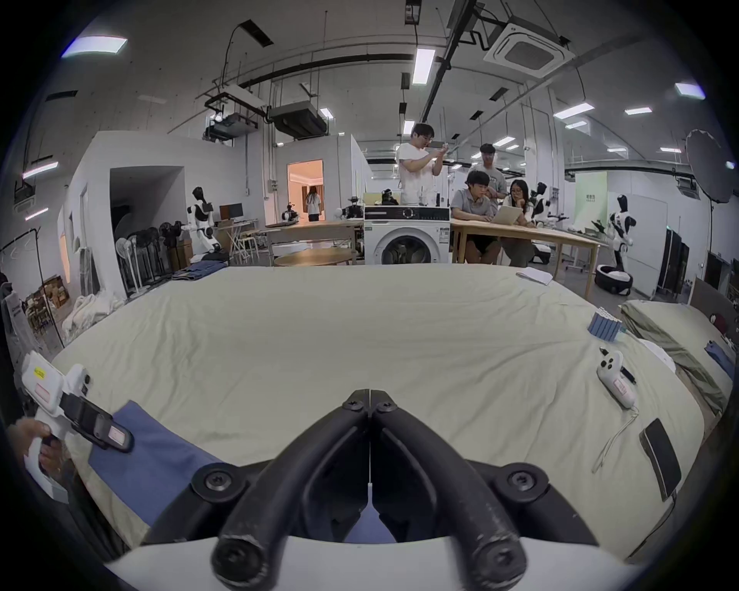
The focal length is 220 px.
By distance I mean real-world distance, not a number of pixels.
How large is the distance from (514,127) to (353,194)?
5.66 m

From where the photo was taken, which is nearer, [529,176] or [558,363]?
[558,363]

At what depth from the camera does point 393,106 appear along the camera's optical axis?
20.268 ft

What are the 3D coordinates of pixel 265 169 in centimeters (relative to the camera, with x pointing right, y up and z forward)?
(-290.6, 353.3, 500.5)

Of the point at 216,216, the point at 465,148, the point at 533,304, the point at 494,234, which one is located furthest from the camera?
the point at 465,148

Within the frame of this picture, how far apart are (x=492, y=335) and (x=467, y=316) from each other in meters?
0.09

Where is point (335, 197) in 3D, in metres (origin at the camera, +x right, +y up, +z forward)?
(-0.987, 2.819, 5.812)

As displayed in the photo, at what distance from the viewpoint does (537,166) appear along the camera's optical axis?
4184 millimetres

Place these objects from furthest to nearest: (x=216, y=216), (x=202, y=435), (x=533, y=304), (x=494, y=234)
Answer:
(x=216, y=216)
(x=494, y=234)
(x=533, y=304)
(x=202, y=435)

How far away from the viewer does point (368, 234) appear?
4.661ft

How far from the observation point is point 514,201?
1789 mm

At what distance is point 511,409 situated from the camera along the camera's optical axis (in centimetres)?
24.8

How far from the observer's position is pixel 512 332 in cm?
42.5

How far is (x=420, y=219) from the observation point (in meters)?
1.35

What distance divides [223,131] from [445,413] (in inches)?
261.67

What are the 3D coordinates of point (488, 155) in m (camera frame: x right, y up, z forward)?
(1.364, 1.616, 1.938)

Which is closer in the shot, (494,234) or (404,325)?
(404,325)

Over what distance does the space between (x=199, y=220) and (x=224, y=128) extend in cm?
299.5

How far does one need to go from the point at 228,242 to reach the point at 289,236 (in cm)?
353.3

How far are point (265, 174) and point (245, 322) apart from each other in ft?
20.63

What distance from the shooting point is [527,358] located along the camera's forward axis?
0.34m

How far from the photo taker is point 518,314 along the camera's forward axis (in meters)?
0.50

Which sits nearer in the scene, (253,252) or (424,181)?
(424,181)
